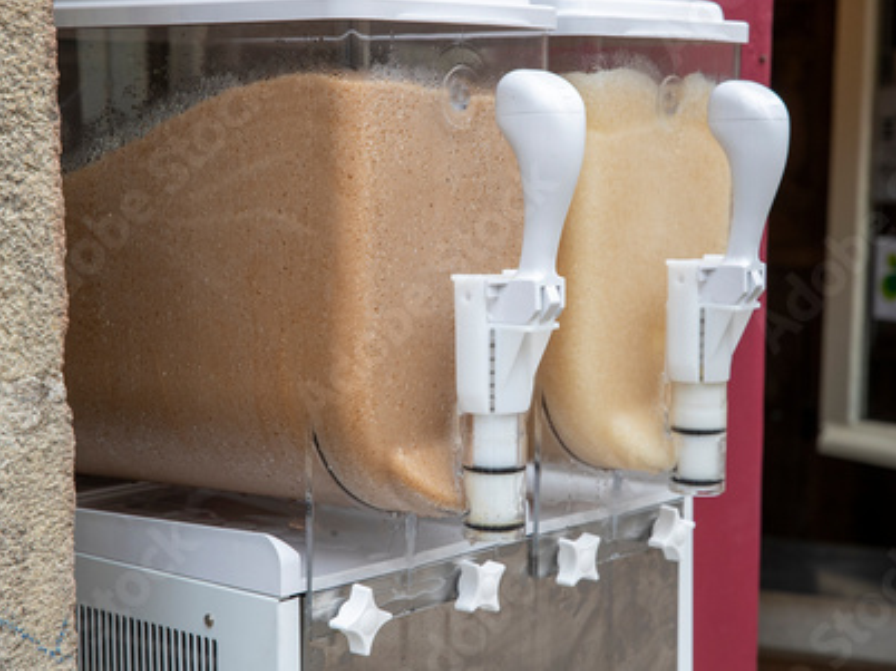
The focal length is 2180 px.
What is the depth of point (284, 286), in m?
1.161
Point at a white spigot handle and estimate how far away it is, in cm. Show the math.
Location: (542, 159)
Endpoints: (538, 72), (547, 277)
Apparent span = sqrt((547 - 538)^2 + (277 - 72)^2) = 205 px
Actual span ≈ 10.8 cm
Depth = focal length * actual span / apparent span = 2180 * 10.8 / 205 = 114.8 cm
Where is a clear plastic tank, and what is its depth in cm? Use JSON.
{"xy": [279, 210], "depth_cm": 115.8}
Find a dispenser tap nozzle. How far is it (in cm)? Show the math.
Location: (515, 299)
Endpoints: (480, 536), (547, 72)
Apparent span = sqrt((547 - 480)^2 + (536 - 72)^2) = 469 px
Actual span ≈ 25.1 cm
Depth = focal length * actual span / apparent span = 2180 * 25.1 / 469 = 116.7 cm
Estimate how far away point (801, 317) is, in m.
3.763
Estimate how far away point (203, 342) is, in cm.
120.2
